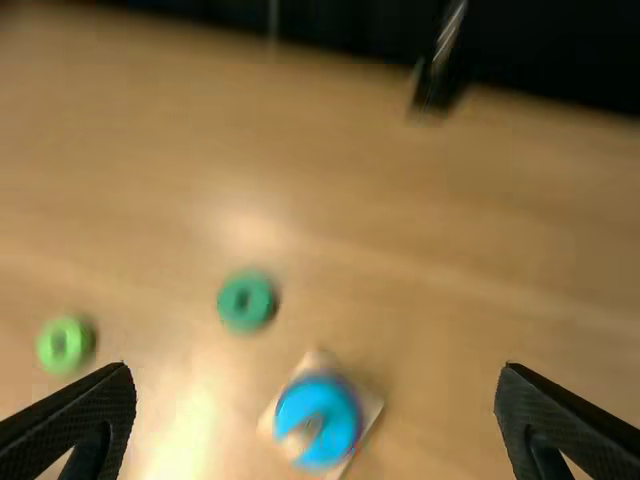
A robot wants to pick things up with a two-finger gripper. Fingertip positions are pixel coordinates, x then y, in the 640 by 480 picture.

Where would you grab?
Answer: [[205, 306], [286, 300]]

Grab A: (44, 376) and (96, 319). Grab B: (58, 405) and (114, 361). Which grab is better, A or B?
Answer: A

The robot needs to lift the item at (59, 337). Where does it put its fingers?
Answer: [[56, 381], [79, 314]]

